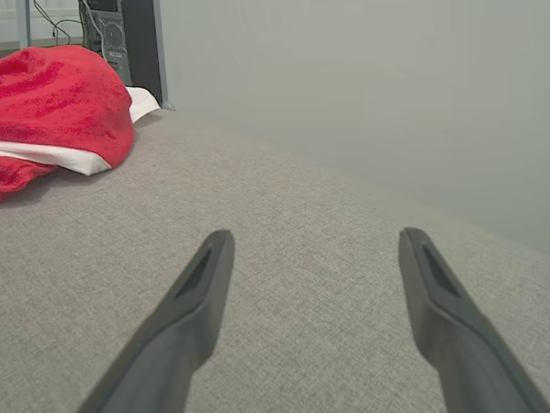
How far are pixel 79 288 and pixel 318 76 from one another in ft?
1.85

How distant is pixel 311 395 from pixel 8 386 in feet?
0.38

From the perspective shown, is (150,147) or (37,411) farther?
(150,147)

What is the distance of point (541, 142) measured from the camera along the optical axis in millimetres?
486

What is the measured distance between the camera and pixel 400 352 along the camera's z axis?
0.18 metres

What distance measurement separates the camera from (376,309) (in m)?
0.20

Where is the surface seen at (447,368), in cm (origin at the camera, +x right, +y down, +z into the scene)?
(3.2, 3.0, 7.4)

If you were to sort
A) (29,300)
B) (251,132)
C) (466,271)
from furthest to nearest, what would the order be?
(251,132) → (466,271) → (29,300)

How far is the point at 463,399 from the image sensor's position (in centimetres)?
6.6

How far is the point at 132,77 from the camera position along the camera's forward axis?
5.422ft

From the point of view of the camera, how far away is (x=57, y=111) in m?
0.31

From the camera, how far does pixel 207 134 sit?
1.484 ft

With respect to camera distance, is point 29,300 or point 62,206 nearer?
point 29,300

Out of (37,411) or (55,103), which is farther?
(55,103)

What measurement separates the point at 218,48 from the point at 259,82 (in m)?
0.12

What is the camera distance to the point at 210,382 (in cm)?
16.4

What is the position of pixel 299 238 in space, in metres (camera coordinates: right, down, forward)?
(0.016, 0.020, 0.260)

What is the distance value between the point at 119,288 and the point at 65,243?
0.186 feet

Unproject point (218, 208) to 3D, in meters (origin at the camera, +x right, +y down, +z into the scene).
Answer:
(-0.039, 0.001, 0.289)

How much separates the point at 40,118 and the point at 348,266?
0.24 meters

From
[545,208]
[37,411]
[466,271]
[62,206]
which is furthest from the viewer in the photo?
[545,208]

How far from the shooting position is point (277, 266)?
0.23m

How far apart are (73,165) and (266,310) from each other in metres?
0.19
